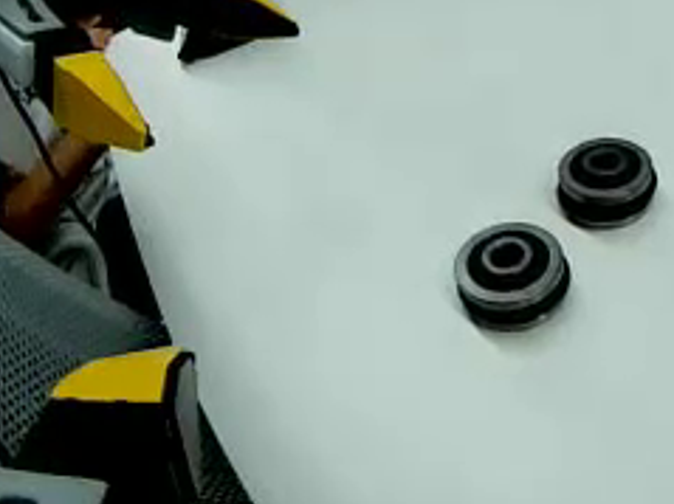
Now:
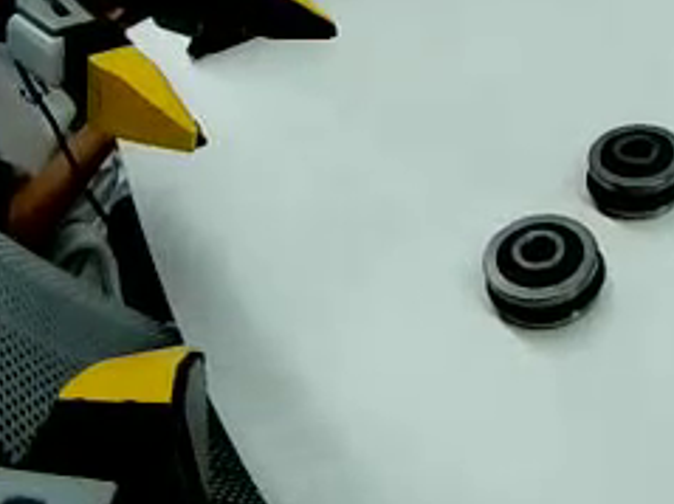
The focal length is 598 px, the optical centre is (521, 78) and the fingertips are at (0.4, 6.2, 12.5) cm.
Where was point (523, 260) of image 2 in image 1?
[491, 265]
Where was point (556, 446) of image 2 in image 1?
[522, 443]
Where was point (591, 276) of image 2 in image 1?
[556, 281]
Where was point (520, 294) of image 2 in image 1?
[488, 297]
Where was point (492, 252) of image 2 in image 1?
[462, 257]
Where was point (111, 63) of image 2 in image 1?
[75, 66]
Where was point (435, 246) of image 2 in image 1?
[408, 252]
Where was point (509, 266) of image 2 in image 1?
[478, 271]
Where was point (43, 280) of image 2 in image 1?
[38, 275]
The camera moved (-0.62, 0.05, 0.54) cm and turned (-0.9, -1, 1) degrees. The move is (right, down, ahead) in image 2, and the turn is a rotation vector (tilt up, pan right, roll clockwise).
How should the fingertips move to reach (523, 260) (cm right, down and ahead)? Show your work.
In image 1: (491, 265)
Lens distortion: small
Corrected for the turn = (491, 265) rotated by (0.9, 1, -1) degrees = (505, 255)
Disparity in x = 505 − 523 = -18 px
Pixels from centre = 505 − 521 = -16 px
Depth = (focal length × move right − pixels from centre × move ahead) / disparity = (598 × (-0.62) − (-16) × 0.54) / (-18) = (-370.76 − (-8.64)) / (-18) = -362.12 / (-18) = 20.1 cm
Right of the camera ≈ 0.1 cm
Down from the camera ≈ 6.3 cm
Offset = (right, down, depth) − fingertips = (0.1, 6.3, 20.1) − (0.4, 6.2, 12.5) = (-0.3, 0.1, 7.6) cm
Would closing now pinch that exact spot? no
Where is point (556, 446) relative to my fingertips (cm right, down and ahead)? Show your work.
In image 1: (522, 443)
Lens distortion: too large to triangulate
Depth ≈ 15.7 cm
Right of the camera ≈ 1.1 cm
Down from the camera ≈ 11.2 cm
Offset = (right, down, depth) − fingertips = (1.1, 11.2, 15.7) − (0.4, 6.2, 12.5) = (0.7, 5.0, 3.2) cm
Would closing now pinch that exact spot? no
